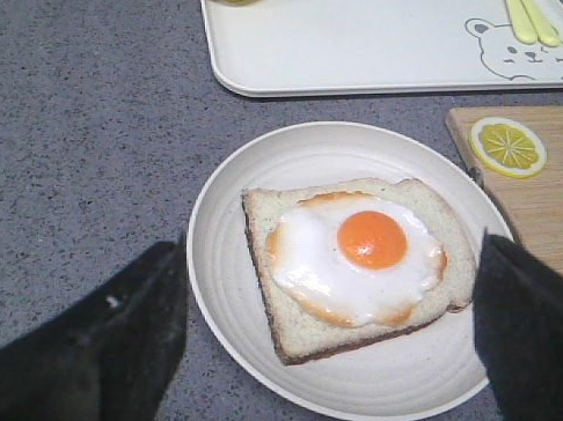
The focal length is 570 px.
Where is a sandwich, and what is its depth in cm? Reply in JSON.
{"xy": [357, 260], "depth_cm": 32.6}
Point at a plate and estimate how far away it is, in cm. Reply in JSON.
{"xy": [224, 272], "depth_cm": 32.7}
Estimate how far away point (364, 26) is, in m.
0.53
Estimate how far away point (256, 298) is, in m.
0.32
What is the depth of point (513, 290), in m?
0.09
